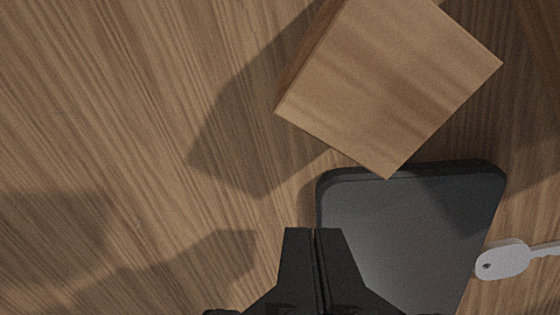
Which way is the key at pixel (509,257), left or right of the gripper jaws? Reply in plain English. Right, that's it.
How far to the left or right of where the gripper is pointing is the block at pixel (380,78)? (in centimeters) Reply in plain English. That's 1.0 centimetres to the right.
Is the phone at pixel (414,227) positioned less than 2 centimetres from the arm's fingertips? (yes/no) No
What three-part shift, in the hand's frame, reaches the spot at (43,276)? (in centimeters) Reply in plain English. It needs 13.1 centimetres to the left, 4.9 centimetres down and 3.1 centimetres forward.
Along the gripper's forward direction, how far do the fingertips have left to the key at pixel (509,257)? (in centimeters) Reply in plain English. Around 2.5 centimetres forward.
